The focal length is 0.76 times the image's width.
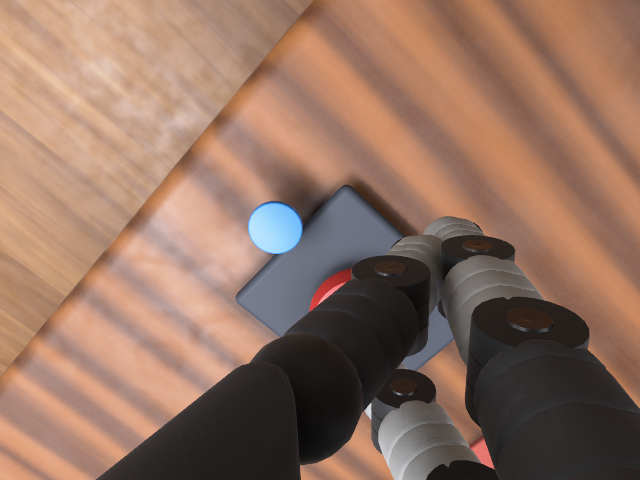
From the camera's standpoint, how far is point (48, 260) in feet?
3.777

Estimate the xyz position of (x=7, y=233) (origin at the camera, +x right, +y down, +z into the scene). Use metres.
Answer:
(-0.716, -0.015, 1.130)

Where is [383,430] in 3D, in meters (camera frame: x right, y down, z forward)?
(0.015, 0.045, 0.116)

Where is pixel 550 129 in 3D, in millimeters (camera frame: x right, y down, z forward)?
(139, -66, 296)

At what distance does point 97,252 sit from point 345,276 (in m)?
0.993

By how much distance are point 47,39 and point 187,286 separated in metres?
0.894

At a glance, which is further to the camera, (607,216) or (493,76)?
(607,216)

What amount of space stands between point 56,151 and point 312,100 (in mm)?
956

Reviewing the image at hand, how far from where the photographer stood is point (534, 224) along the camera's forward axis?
0.318 meters

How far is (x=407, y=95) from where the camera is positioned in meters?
0.292

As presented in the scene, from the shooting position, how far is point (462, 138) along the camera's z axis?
0.300 m

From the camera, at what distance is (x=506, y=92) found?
11.40 inches

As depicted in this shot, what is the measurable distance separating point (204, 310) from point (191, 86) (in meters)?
0.774

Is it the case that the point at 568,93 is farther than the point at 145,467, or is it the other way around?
the point at 568,93

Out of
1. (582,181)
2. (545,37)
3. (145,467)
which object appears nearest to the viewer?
(145,467)

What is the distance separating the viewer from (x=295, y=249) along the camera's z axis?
1.023 feet

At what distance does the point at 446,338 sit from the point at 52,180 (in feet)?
3.370

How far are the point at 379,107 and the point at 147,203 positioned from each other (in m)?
0.163

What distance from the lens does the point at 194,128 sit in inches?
40.75

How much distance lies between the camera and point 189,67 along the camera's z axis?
992 mm

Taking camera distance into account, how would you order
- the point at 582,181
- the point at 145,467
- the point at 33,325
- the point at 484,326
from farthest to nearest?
the point at 33,325 → the point at 582,181 → the point at 484,326 → the point at 145,467

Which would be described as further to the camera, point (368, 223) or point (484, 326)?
point (368, 223)

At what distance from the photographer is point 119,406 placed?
37.7cm
